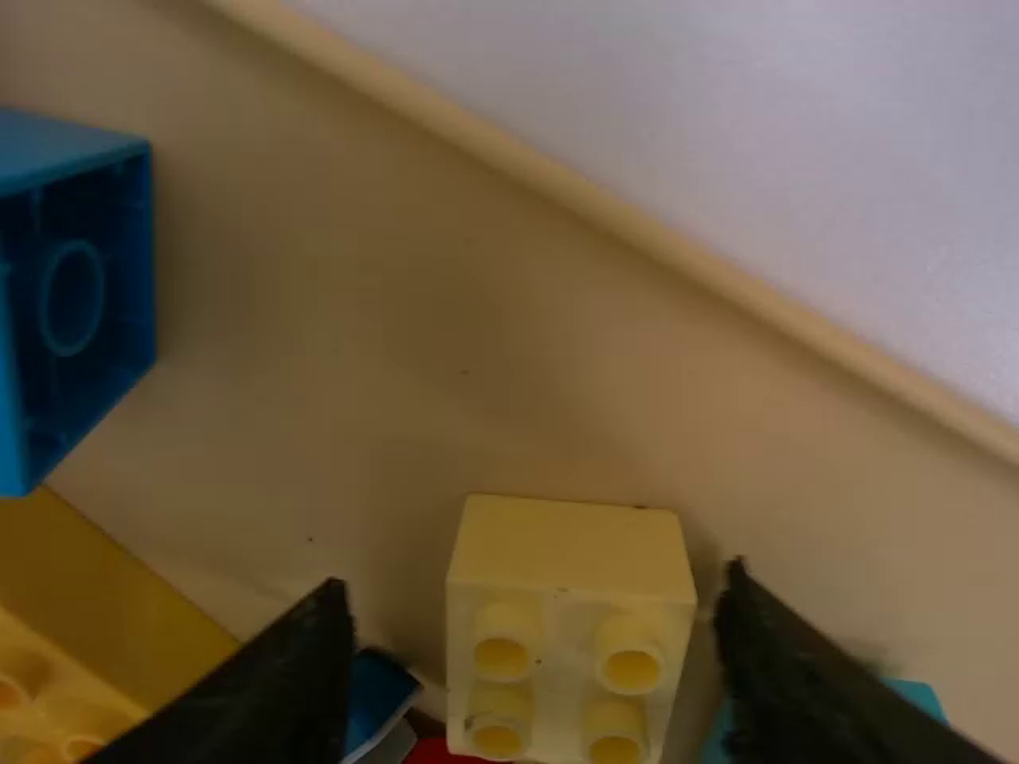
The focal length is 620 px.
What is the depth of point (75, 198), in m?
0.069
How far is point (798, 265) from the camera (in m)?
0.078
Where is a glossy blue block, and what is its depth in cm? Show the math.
Pixel: (72, 304)
Endpoints: (78, 124), (78, 443)
Size in pixels = 443 - 124 = 319 px
Actual size ≈ 3.7 cm
Distance = focal length · actual size / size in pixels = 620 · 3.7 / 319 = 7.2 cm
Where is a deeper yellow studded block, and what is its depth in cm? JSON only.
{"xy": [96, 639], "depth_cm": 9.5}
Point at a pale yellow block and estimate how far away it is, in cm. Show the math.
Pixel: (573, 611)
Endpoints: (446, 626), (689, 636)
Size in pixels = √((689 - 446)² + (636 - 626)²) = 243 px
Actual size ≈ 3.1 cm
Distance = focal length · actual size / size in pixels = 620 · 3.1 / 243 = 7.9 cm
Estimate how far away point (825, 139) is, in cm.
7.1
